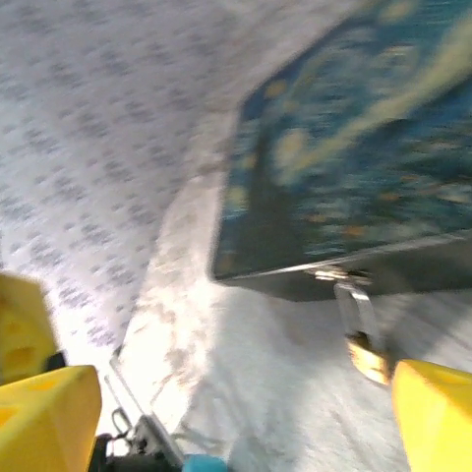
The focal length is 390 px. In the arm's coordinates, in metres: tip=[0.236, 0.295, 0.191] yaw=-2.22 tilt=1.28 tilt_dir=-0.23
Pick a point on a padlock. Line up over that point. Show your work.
Padlock: at (368, 356)
Spot straight below the gripper: (448, 416)
Gap right in the image ≈ -0.071 m
Gap up in the image ≈ 0.053 m
Image right, in the arm's axes = (cos(yaw), sin(yaw)) = (cos(-2.22), sin(-2.22)) = (-0.605, -0.797)
Image up, in the arm's axes = (-sin(yaw), cos(yaw)) = (0.797, -0.605)
Move = gap right * image right + gap up * image up = -0.071 * (-0.605, -0.797) + 0.053 * (0.797, -0.605) = (0.085, 0.025) m
Target = tip + move = (0.236, 0.295) + (0.085, 0.025) = (0.321, 0.320) m
Length of the move = sqrt(0.085^2 + 0.025^2) = 0.089 m
Lined up before the move (within 0.02 m)? 0.089 >= 0.02, so no
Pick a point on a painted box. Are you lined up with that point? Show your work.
Painted box: at (399, 148)
Spot straight below the gripper: (448, 416)
Gap right in the image ≈ 0.020 m (measured parallel to the ground, though from here the point appears left of the landing spot)
Gap up in the image ≈ 0.118 m
Image right, in the arm's axes = (cos(yaw), sin(yaw)) = (cos(-2.22), sin(-2.22)) = (-0.605, -0.797)
Image up, in the arm's axes = (-sin(yaw), cos(yaw)) = (0.797, -0.605)
Move = gap right * image right + gap up * image up = 0.020 * (-0.605, -0.797) + 0.118 * (0.797, -0.605) = (0.082, -0.087) m
Target = tip + move = (0.236, 0.295) + (0.082, -0.087) = (0.318, 0.208) m
Length of the move = sqrt(0.082^2 + (-0.087)^2) = 0.120 m
Lined up (within 0.02 m)? 0.120 >= 0.02, so no
